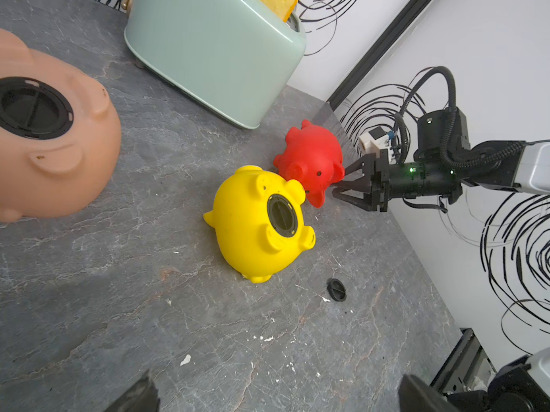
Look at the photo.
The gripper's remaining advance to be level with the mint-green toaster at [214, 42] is 36.6 centimetres.
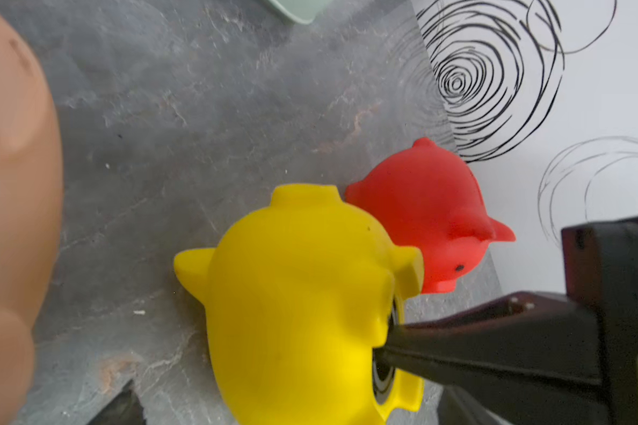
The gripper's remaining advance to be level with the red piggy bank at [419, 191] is 19.6 centimetres.
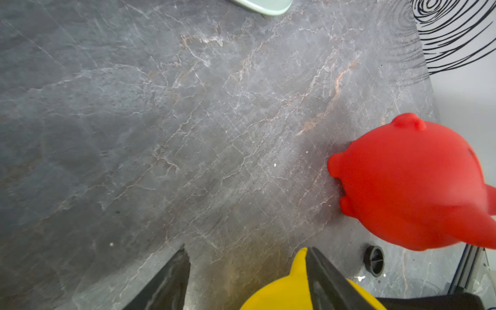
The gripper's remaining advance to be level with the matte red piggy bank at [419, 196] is 4.7 centimetres.
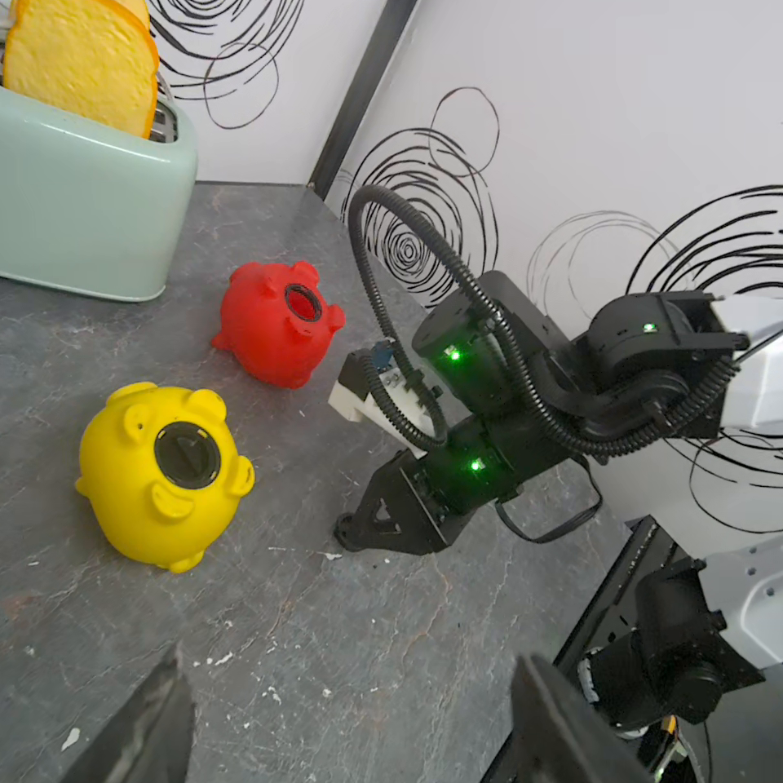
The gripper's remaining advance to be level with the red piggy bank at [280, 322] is 41.4 centimetres.
